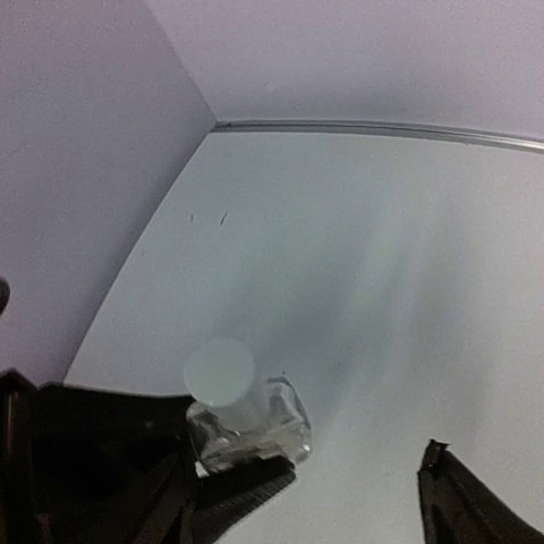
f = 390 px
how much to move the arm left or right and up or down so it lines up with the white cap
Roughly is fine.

Left by 2 cm and up by 3 cm.

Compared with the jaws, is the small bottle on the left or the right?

Left.

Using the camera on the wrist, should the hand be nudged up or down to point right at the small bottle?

Up.

